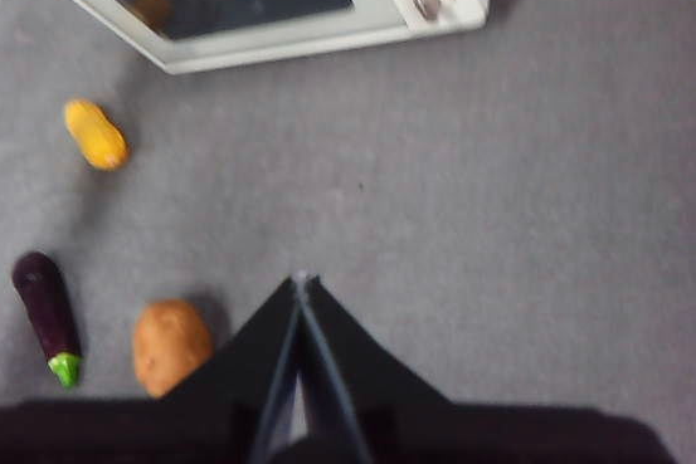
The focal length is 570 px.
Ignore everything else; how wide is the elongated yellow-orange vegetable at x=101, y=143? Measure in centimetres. Around 4.4 cm
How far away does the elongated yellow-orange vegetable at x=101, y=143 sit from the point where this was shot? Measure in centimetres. Around 64.6 cm
